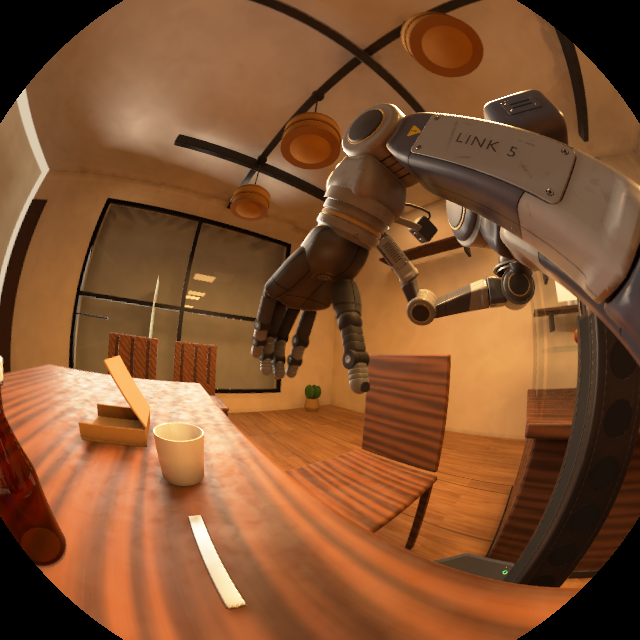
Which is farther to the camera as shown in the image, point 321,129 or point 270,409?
point 270,409

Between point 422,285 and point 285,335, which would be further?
point 422,285

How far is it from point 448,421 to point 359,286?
2.635 metres

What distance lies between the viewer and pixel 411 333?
301.3 cm

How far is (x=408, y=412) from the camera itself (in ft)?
2.919

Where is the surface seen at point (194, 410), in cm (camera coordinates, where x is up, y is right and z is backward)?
(-27.2, -37.7, -57.0)

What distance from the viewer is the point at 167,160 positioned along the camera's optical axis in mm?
1994

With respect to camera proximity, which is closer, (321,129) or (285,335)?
(285,335)

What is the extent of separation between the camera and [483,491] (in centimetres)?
94.1

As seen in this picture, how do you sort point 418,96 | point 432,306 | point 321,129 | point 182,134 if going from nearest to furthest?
point 432,306, point 321,129, point 418,96, point 182,134

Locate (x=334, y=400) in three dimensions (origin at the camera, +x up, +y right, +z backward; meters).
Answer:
(-1.509, 0.272, -4.054)

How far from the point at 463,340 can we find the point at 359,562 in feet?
9.352

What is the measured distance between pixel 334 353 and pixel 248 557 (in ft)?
13.628

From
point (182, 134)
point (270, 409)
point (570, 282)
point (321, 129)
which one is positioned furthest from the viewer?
point (270, 409)

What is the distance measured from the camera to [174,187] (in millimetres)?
2573

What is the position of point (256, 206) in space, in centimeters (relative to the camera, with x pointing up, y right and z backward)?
(113.3, -63.4, -200.3)

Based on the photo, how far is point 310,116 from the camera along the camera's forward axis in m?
1.025

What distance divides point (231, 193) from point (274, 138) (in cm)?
139.4

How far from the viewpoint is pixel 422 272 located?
116.82 inches

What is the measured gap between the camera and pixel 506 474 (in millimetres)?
1037

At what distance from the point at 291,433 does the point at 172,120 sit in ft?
12.737

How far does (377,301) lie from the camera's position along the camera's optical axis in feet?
11.750

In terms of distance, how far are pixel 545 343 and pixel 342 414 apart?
3022 mm
